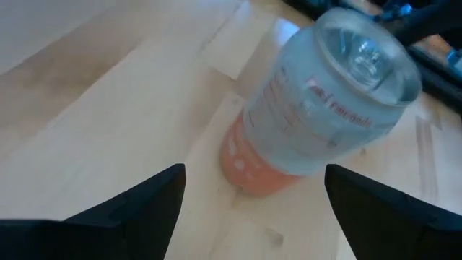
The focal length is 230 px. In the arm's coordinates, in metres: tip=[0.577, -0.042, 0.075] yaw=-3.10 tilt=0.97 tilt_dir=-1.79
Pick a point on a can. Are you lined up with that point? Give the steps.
Can: at (317, 108)
Going straight down, the gripper lands at: (211, 210)
Error right in the picture: about 0.013 m
Error up in the picture: about 0.015 m
Picture right, in the arm's axes = (cos(yaw), sin(yaw)) = (cos(-3.10), sin(-3.10)) = (-0.999, -0.042)
Picture up, in the arm's axes = (-sin(yaw), cos(yaw)) = (0.042, -0.999)
Move = error right * picture right + error up * picture up = 0.013 * (-0.999, -0.042) + 0.015 * (0.042, -0.999) = (-0.012, -0.016) m
Goal = tip + move = (0.577, -0.042) + (-0.012, -0.016) = (0.565, -0.058) m
Length of the move = sqrt((-0.012)^2 + (-0.016)^2) = 0.02000 m
Lined up (within 0.02 m)? 0.02000 >= 0.02, so no
